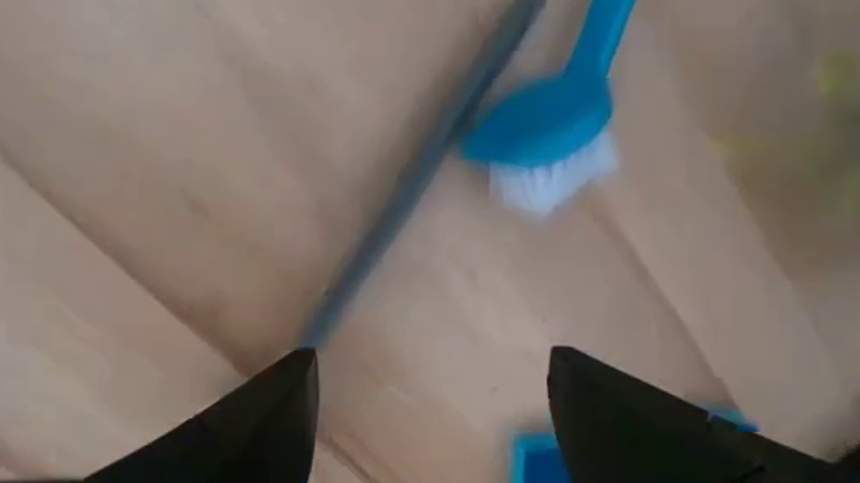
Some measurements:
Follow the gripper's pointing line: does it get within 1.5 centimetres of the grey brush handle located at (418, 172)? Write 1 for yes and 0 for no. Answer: 0
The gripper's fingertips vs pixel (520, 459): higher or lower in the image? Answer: higher
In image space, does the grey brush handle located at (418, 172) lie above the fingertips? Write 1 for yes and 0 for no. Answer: 1
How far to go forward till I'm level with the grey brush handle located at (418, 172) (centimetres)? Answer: 8.9
